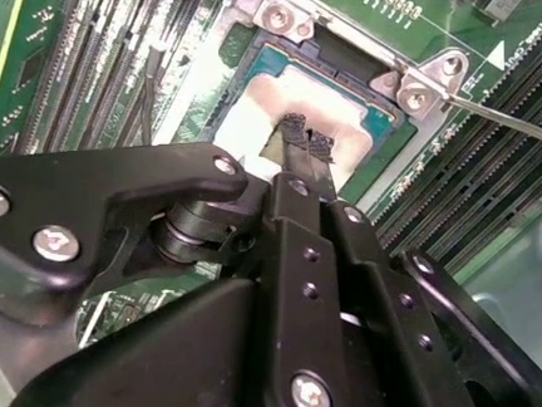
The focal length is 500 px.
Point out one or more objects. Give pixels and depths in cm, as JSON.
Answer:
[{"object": "cpu", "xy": [252, 122], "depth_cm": 15.0}]

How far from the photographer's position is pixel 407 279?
4.09 inches

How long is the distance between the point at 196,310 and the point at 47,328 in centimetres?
2.1

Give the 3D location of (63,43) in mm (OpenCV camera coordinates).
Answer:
(-61, -47, 142)

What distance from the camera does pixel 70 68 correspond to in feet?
0.479

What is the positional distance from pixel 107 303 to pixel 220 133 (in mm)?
101

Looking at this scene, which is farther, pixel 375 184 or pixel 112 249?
pixel 375 184

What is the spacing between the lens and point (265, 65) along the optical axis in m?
0.141

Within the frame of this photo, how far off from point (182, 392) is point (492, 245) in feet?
0.494

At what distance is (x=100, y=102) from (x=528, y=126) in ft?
0.391

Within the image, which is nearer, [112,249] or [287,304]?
[287,304]

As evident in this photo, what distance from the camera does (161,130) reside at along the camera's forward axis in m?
0.159

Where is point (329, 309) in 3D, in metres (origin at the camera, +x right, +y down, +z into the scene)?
(0.009, 0.017, 0.080)

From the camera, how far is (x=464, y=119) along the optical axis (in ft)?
0.510

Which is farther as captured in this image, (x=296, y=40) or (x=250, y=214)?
(x=296, y=40)

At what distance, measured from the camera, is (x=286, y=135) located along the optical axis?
0.144 meters

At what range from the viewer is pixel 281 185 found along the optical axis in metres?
0.117

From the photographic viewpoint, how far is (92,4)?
0.445ft
